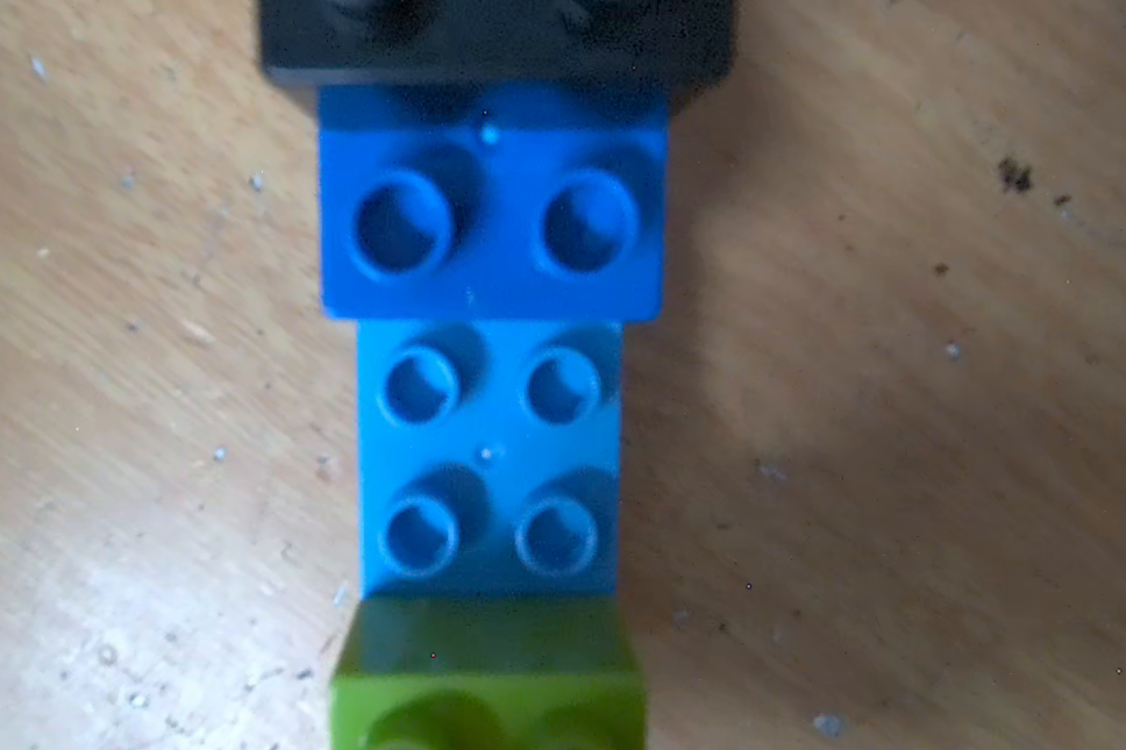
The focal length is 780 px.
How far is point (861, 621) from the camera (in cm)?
11.5
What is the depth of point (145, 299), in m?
0.113
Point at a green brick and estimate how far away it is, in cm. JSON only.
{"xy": [490, 699], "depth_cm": 7.0}
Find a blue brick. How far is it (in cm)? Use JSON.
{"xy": [490, 399], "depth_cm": 8.4}
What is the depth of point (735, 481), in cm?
11.3
